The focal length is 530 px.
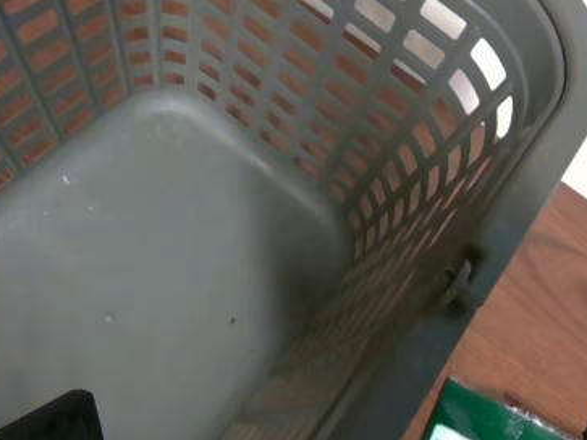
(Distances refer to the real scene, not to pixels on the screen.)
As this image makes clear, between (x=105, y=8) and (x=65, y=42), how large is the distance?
0.117 feet

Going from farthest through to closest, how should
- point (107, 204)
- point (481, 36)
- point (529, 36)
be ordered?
point (107, 204)
point (481, 36)
point (529, 36)

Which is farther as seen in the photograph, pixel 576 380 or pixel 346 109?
pixel 576 380

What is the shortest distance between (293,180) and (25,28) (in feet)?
0.741

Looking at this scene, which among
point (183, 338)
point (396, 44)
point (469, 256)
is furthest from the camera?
point (183, 338)

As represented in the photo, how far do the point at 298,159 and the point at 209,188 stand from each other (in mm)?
80

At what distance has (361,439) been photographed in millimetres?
144

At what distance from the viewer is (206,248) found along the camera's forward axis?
43.8cm

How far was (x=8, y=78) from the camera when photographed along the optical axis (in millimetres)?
344

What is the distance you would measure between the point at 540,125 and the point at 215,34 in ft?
0.900

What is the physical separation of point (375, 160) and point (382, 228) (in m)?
0.056

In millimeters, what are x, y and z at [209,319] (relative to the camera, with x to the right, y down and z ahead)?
(-64, 78, 416)

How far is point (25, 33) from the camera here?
33.0cm

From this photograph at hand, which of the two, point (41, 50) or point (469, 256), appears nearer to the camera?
point (469, 256)

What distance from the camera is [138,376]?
0.391 meters

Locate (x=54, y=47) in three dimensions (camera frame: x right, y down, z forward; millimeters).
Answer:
(-153, -111, 358)

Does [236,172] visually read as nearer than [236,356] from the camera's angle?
No

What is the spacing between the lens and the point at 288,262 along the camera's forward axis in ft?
1.458

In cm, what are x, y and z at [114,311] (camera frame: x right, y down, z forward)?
(-13.4, 6.9, 40.7)

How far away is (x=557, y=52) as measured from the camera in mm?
222

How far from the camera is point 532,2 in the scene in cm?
23.1

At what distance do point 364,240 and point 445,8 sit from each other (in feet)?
0.695

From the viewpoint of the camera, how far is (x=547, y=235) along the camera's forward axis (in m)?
0.515
